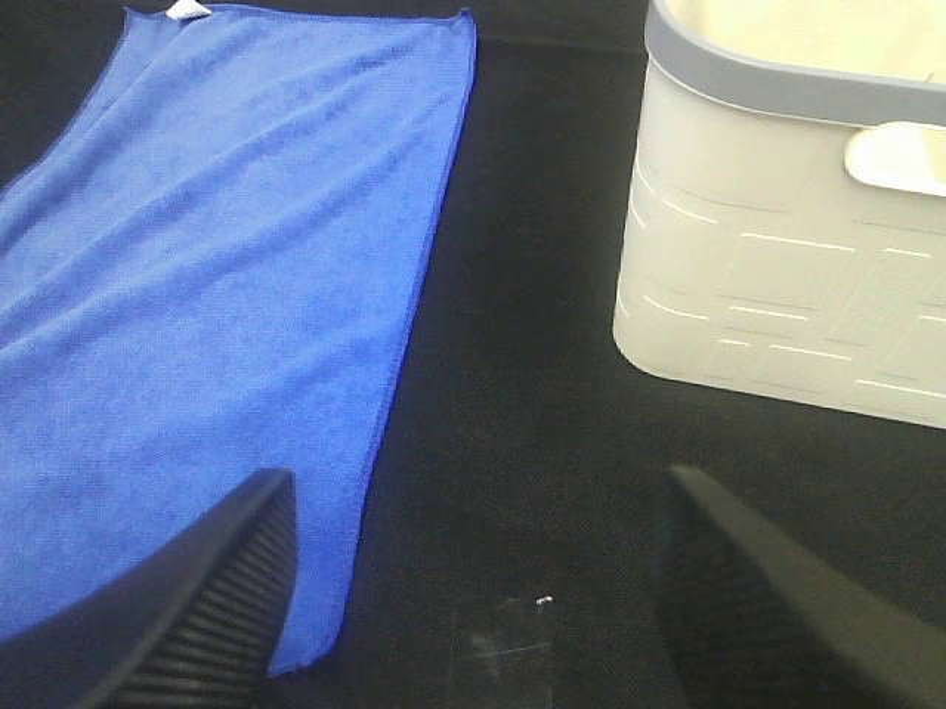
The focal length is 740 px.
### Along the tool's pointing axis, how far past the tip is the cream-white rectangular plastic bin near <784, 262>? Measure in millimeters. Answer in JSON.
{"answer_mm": 216}

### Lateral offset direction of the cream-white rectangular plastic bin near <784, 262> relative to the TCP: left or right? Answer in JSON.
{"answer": "right"}

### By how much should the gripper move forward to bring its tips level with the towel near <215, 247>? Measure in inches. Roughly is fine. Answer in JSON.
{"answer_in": 15}

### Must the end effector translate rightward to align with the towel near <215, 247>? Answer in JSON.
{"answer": false}

